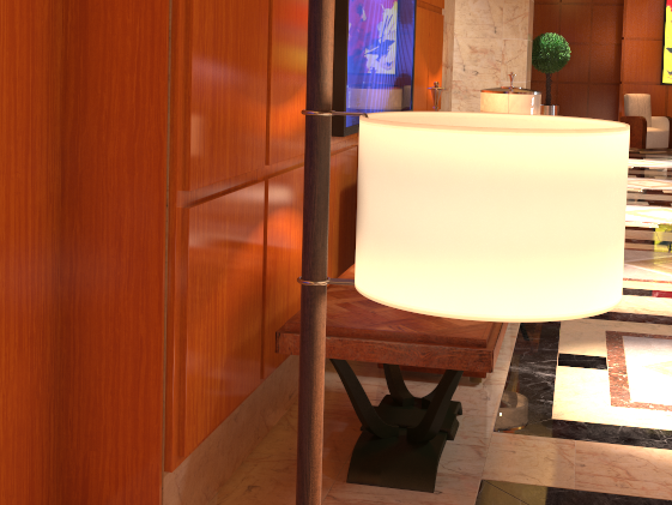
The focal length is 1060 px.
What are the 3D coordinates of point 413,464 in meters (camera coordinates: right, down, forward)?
(0.28, 0.74, 3.86)

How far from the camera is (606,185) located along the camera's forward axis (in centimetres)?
108

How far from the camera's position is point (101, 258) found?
3143 mm

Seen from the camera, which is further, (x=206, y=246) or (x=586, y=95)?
(x=586, y=95)

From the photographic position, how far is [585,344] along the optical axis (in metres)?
5.72

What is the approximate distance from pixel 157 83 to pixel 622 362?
128 inches

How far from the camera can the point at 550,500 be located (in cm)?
374

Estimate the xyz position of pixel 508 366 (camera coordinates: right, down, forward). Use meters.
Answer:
(0.85, 0.55, 5.30)

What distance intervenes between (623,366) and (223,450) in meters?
2.40

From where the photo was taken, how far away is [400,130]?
108 cm

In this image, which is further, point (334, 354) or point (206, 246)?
point (334, 354)

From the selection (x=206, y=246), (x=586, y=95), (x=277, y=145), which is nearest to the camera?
(x=206, y=246)

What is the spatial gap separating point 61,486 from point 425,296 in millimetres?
2479

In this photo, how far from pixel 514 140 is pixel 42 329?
2335 mm

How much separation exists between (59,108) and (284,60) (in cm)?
113

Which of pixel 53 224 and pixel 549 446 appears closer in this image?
pixel 53 224

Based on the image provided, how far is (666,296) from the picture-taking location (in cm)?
692

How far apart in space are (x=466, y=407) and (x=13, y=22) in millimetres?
2687

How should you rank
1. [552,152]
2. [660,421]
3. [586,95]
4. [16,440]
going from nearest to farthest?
[552,152] → [16,440] → [660,421] → [586,95]

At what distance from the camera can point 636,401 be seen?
15.8ft

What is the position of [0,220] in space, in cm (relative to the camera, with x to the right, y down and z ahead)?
(-89, -9, 283)

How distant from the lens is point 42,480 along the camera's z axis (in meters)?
3.20

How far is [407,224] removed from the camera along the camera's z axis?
109cm
